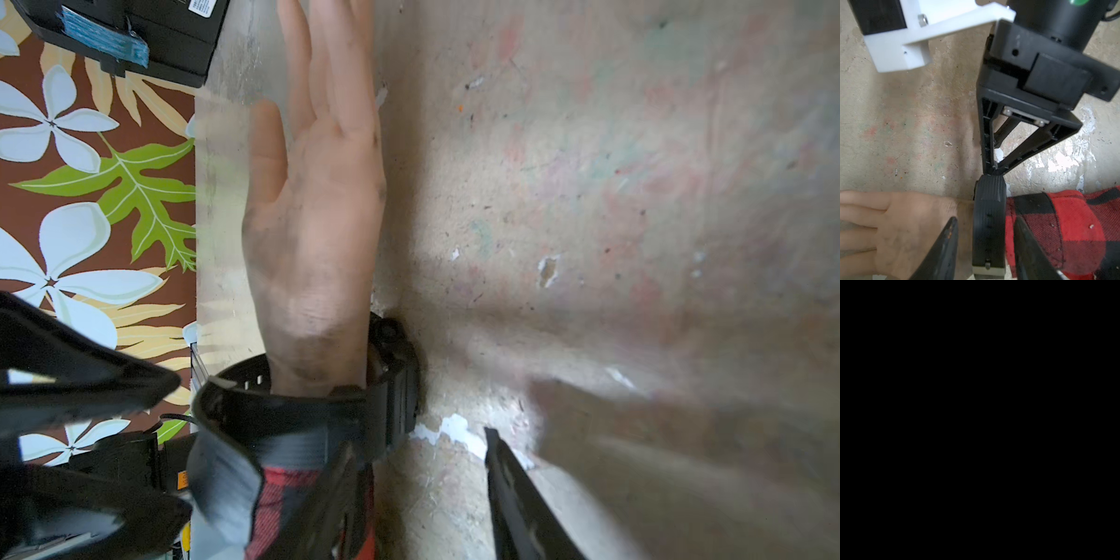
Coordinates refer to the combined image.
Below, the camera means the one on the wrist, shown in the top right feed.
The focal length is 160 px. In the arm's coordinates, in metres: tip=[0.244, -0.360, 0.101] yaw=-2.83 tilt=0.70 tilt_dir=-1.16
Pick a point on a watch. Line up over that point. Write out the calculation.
Watch: at (989, 218)
Spot straight below the gripper: (988, 221)
Error right in the picture ≈ 0.000 m
Error up in the picture ≈ 0.001 m
Picture right, in the arm's axes = (cos(yaw), sin(yaw)) = (cos(-2.83), sin(-2.83)) = (-0.952, -0.307)
Picture up, in the arm's axes = (-sin(yaw), cos(yaw)) = (0.307, -0.952)
Move = error right × picture right + error up × picture up = 0.000 × (-0.952, -0.307) + 0.001 × (0.307, -0.952) = (0.000, -0.001) m
New position = tip + move = (0.244, -0.360) + (0.000, -0.001) = (0.244, -0.361) m
Distance to move = √(0.000² + (-0.001)²) = 0.001 m
Lined up before moving (within 0.02 m)? 0.001 < 0.02, so yes
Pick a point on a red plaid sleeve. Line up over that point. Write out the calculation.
Red plaid sleeve: at (1104, 230)
Spot straight below the gripper: (988, 221)
Error right in the picture ≈ 0.092 m
Error up in the picture ≈ -0.013 m
Picture right, in the arm's axes = (cos(yaw), sin(yaw)) = (cos(-2.83), sin(-2.83)) = (-0.952, -0.307)
Picture up, in the arm's axes = (-sin(yaw), cos(yaw)) = (0.307, -0.952)
Move = error right × picture right + error up × picture up = 0.092 × (-0.952, -0.307) + (-0.013) × (0.307, -0.952) = (-0.092, -0.016) m
New position = tip + move = (0.244, -0.360) + (-0.092, -0.016) = (0.152, -0.376) m
Distance to move = √((-0.092)² + (-0.016)²) = 0.093 m
Lined up before moving (within 0.02 m)? 0.093 ≥ 0.02, so no
